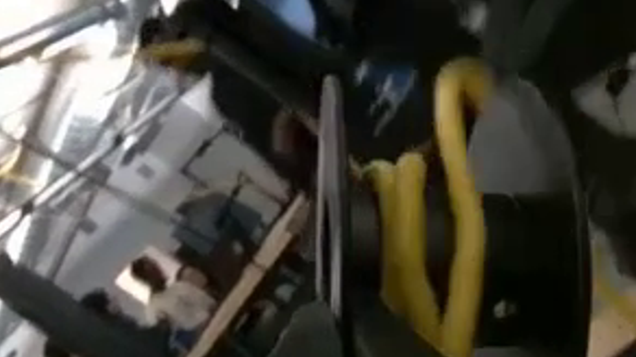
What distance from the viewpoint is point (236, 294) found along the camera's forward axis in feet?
9.418

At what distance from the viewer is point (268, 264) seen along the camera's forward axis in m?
2.787

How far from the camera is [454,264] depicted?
4.52 inches

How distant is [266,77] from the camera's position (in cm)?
103.5

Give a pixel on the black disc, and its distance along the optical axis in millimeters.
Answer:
(523,253), 126 millimeters

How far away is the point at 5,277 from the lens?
183.7cm

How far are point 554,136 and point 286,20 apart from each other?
76.5 cm

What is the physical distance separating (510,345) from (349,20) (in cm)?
39.1

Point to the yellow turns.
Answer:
[388, 292]

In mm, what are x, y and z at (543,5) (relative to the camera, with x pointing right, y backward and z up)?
(50, -162, 39)

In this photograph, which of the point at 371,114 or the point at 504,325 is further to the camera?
the point at 371,114

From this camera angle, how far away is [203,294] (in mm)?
3274

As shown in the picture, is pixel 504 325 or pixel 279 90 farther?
pixel 279 90

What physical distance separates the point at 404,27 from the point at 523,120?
380 millimetres

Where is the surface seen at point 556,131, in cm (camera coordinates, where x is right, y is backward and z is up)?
(4.4, -13.3, 0.9)

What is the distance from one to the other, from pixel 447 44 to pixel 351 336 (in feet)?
1.517

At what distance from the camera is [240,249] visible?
3274mm

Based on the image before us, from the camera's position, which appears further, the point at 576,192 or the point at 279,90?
the point at 279,90

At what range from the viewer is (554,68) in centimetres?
15.7
